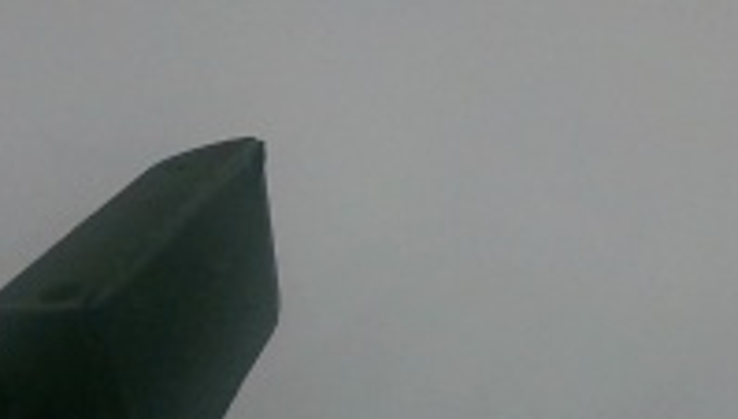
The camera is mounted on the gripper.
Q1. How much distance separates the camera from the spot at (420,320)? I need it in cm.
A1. 19.2 centimetres

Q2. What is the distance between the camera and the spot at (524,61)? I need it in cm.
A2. 27.6 centimetres

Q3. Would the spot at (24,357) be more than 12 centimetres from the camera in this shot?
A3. no

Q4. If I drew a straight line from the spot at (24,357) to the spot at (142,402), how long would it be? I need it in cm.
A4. 1.0 centimetres

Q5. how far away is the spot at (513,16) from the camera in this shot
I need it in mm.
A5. 298 millimetres

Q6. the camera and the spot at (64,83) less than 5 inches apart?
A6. no

